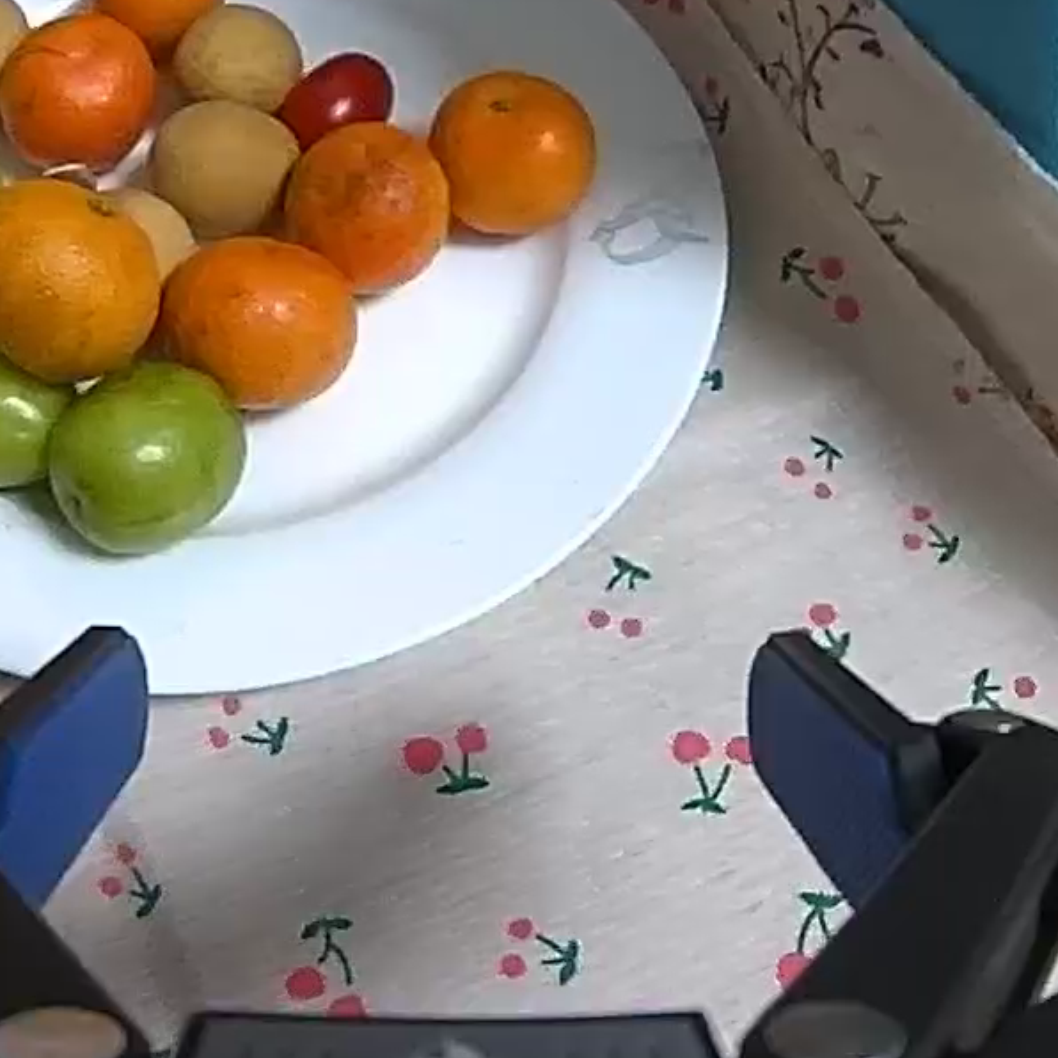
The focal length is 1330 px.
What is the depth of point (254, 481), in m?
0.230
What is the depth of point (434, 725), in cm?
21.1
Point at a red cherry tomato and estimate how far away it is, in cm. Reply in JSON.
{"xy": [348, 91], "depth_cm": 26.1}
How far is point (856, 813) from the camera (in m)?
0.103
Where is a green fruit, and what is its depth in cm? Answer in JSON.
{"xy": [151, 442], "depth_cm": 20.3}
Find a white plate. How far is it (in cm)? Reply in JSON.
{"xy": [515, 387], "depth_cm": 23.8}
